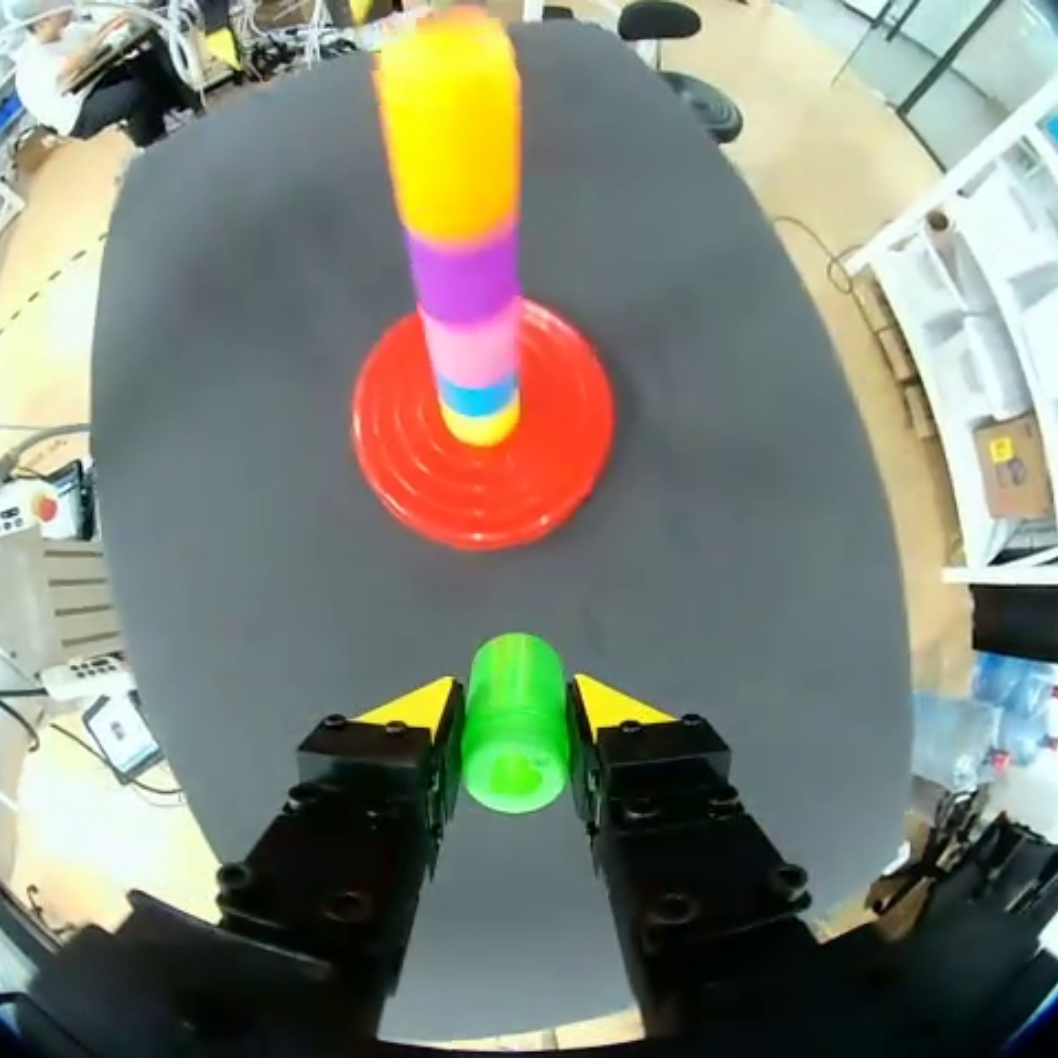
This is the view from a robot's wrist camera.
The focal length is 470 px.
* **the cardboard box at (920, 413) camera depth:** 108.0 centimeters.
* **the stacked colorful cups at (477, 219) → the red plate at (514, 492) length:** 18.8 centimeters.
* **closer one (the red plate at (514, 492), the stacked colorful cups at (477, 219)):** The stacked colorful cups.
